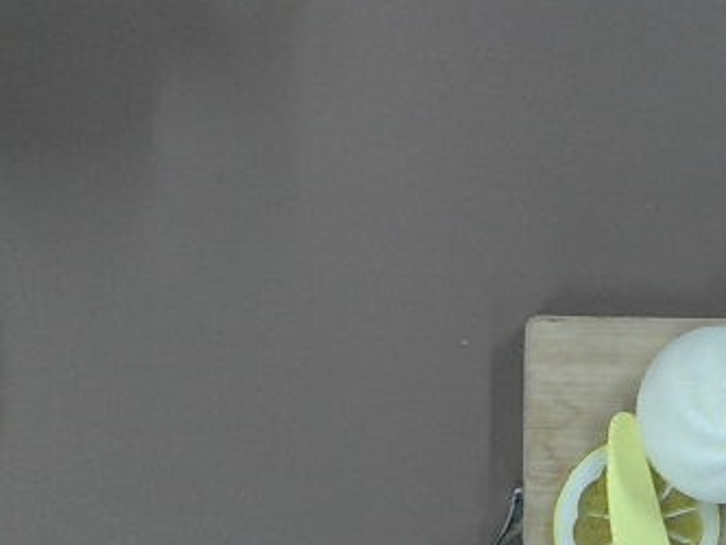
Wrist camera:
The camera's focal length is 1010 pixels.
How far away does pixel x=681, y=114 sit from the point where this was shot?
38.8 centimeters.
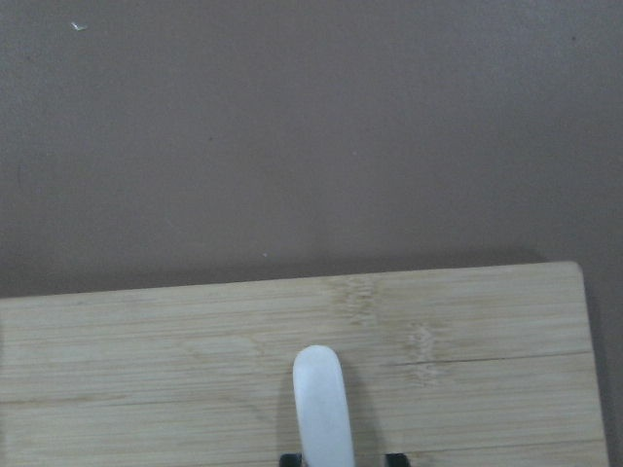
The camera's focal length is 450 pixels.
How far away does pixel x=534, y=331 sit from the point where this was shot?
16.7 centimeters.
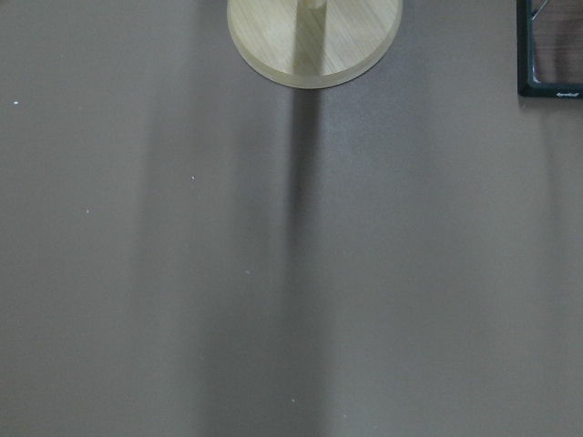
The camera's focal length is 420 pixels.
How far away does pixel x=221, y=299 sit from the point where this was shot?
33.3 centimeters.
